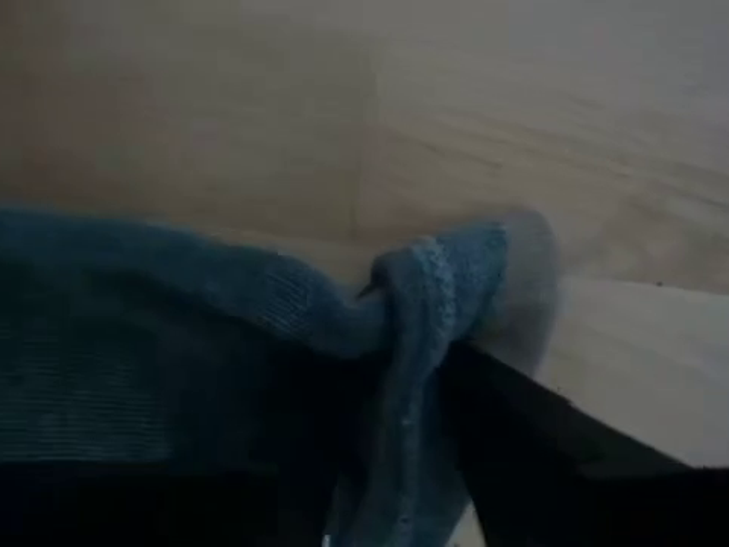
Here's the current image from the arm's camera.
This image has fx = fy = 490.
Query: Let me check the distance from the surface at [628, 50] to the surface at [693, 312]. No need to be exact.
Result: I get 2 inches.
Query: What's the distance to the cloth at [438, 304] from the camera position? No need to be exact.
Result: It's 3 inches away.
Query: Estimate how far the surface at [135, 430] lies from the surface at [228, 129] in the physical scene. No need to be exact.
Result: My estimate is 2 inches.
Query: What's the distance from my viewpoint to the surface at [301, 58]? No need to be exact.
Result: About 4 inches.
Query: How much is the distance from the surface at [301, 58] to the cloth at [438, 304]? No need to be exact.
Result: 2 inches
